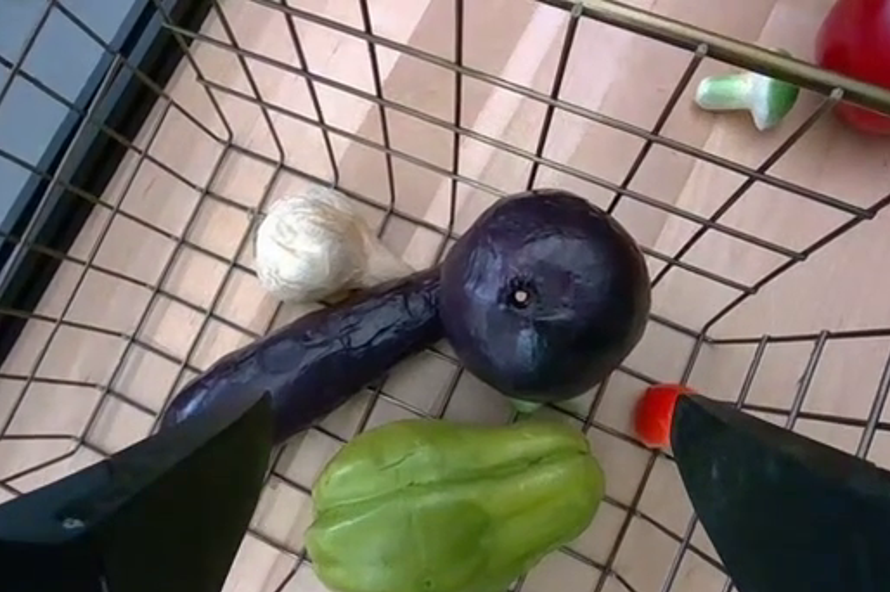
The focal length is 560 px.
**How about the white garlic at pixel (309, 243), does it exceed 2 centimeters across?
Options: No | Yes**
Yes

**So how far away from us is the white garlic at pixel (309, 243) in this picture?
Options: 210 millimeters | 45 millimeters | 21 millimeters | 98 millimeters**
210 millimeters

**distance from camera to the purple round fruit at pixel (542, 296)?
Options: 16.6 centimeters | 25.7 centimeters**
16.6 centimeters

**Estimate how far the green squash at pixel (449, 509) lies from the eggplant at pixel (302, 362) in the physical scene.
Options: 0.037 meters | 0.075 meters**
0.075 meters

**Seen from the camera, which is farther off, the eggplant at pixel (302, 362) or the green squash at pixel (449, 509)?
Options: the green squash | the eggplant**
the eggplant

